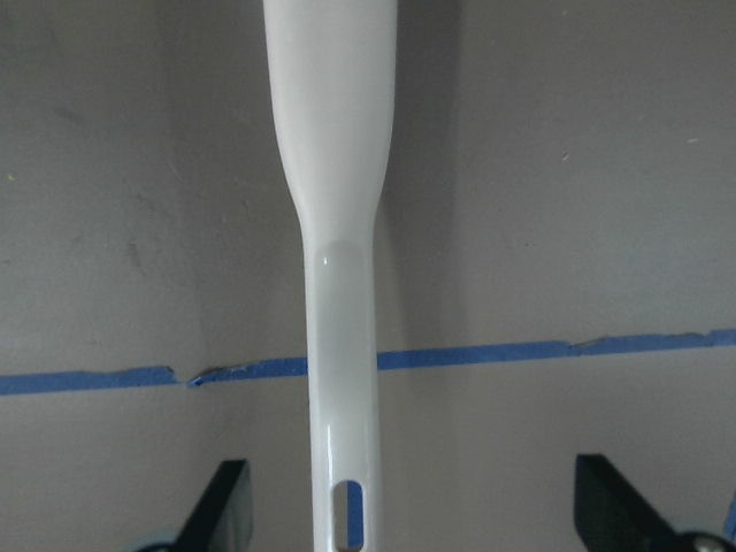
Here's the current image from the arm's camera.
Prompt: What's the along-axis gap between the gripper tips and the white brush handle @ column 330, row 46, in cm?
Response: 0.9 cm.

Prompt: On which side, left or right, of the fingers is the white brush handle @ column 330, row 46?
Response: Left.

